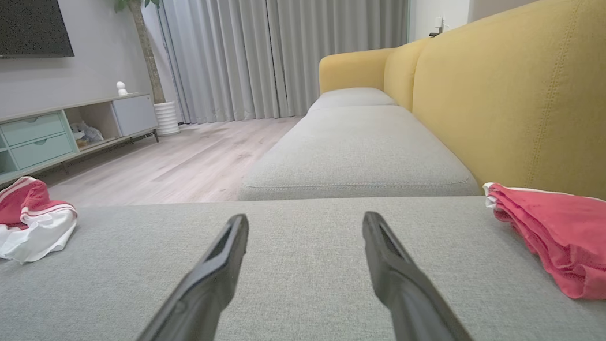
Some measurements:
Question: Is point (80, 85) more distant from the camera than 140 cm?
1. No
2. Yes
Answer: 2

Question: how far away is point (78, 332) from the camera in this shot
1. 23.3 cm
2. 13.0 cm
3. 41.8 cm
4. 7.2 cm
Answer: 1

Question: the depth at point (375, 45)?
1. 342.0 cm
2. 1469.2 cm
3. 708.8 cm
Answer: 1

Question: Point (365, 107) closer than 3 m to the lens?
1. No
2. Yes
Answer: 2

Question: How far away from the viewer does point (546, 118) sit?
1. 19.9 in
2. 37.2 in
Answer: 1

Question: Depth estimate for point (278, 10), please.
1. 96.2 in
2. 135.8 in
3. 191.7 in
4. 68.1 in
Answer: 2

